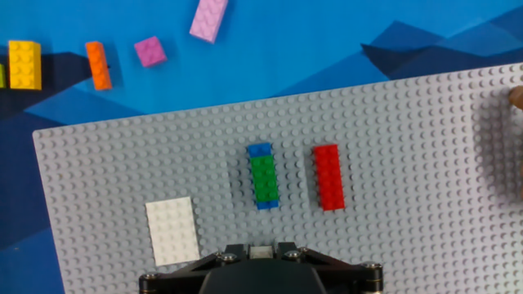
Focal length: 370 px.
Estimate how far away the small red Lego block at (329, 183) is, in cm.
27.8
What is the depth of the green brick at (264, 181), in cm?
26.7
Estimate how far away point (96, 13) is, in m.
0.261
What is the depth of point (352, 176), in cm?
27.9
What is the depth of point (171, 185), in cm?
27.4
